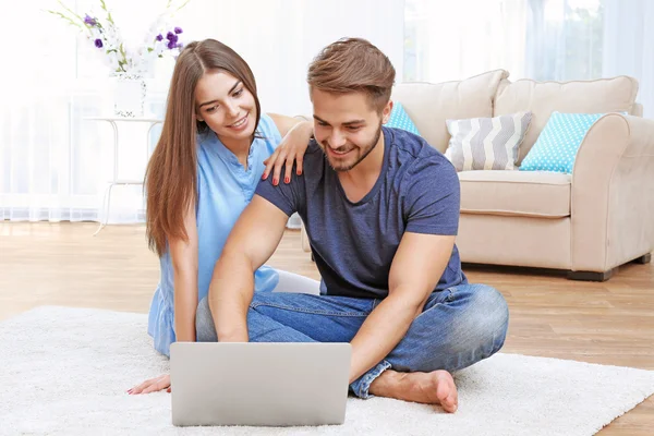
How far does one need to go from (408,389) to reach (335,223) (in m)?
0.38

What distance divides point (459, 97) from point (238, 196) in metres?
2.62

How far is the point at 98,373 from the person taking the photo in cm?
202

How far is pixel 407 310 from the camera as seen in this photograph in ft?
5.59

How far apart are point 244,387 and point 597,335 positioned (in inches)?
54.1

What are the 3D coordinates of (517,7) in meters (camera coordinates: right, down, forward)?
(1.19, -1.31, 5.41)

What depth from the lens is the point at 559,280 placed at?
3.53 m

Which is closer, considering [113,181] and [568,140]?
[568,140]

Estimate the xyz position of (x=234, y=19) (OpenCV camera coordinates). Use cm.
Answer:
(-59, -128, 558)

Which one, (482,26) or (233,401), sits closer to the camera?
(233,401)

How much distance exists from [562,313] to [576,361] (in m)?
0.69

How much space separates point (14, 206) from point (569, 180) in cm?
364

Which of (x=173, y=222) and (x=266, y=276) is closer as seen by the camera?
(x=173, y=222)

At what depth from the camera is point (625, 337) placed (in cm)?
250

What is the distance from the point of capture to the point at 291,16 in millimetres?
5586

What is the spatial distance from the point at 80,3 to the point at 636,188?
11.9 ft

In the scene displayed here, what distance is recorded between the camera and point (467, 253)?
3.76 meters

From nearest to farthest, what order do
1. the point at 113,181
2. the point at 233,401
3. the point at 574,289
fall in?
1. the point at 233,401
2. the point at 574,289
3. the point at 113,181

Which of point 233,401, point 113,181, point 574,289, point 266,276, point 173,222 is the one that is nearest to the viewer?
point 233,401

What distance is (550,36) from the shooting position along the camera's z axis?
5.44m

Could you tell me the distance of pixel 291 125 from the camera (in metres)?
2.23

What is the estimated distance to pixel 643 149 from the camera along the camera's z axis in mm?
3635

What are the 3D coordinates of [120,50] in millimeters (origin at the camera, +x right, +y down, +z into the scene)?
(-1130, -916, 4754)
